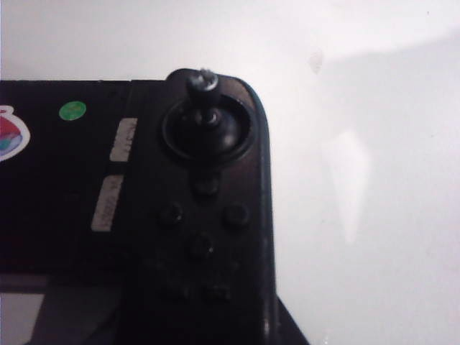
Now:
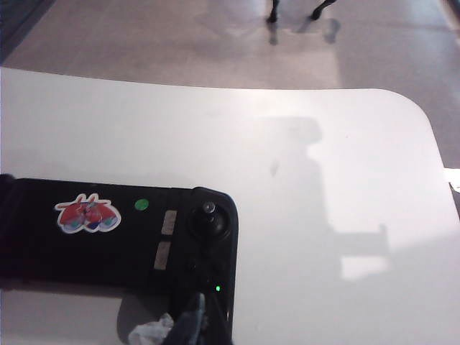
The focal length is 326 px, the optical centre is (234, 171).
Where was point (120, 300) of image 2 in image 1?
[40, 297]
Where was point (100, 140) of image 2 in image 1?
[26, 36]
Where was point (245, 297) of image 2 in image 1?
[288, 279]
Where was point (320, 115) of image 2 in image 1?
out of view
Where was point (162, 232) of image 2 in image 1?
[112, 158]
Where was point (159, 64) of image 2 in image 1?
hidden
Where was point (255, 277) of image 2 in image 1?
[303, 239]
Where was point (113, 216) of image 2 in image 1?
[15, 134]
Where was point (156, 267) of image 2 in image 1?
[96, 226]
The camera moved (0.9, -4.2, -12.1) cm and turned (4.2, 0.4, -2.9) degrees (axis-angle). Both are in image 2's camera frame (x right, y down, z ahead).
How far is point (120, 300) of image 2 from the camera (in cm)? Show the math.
Same point in image 1: (40, 297)
Lens distortion: small
Corrected for the turn = (40, 297) rotated by (-4.2, -0.4, 2.9) degrees = (24, 315)
Disparity in x = 24 - 120 = -96 px
Pixels from centre = 24 - 234 = -210 px
Depth = (focal length × move right - pixels from centre × move ahead) / disparity = (326 × 0.9 - (-210) × (-12.1)) / (-96) = (293.4 - 2541) / (-96) = -2247.6 / (-96) = 23.4 cm
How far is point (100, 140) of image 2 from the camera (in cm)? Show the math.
Same point in image 1: (26, 36)
Lens distortion: small
Corrected for the turn = (26, 36) rotated by (-4.2, -0.4, 2.9) degrees = (35, 53)
Disparity in y = 53 - 140 = -87 px
Pixels from centre = 53 - 171 = -118 px
Depth = (focal length × move down - pixels from centre × move ahead) / disparity = (326 × (-4.2) - (-118) × (-12.1)) / (-87) = (-1369.2 - 1427.8) / (-87) = -2797 / (-87) = 32.1 cm
